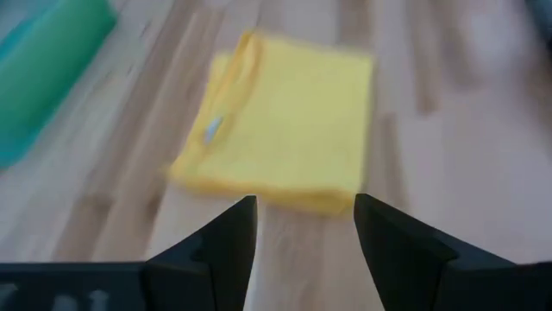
Assuming camera axes x right, y down, z forward, what's the position vector of the green roll with respect to the gripper fingertips, in metres?
[-0.256, -0.137, 0.186]
